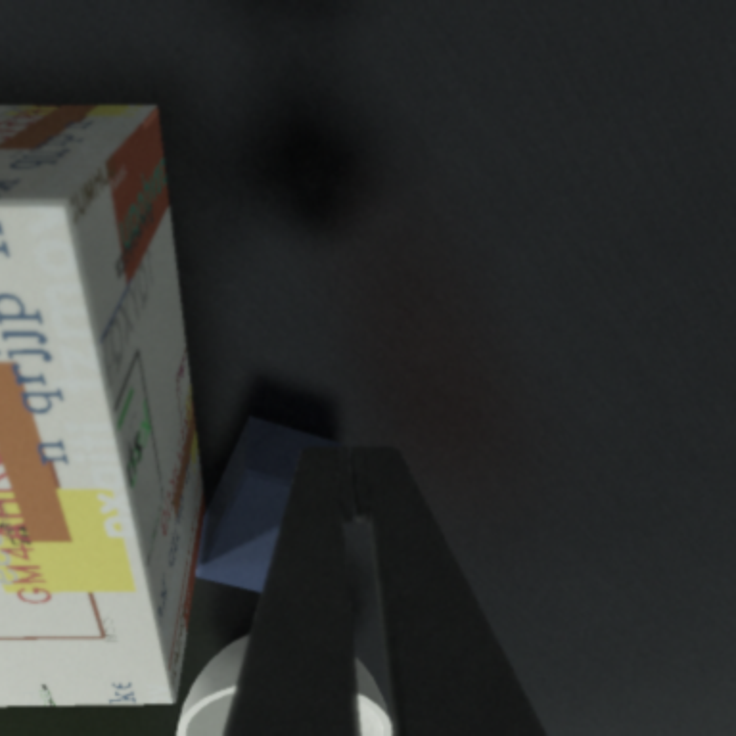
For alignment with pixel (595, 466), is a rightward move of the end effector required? yes
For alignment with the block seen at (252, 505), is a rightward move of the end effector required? no
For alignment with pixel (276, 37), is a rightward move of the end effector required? no
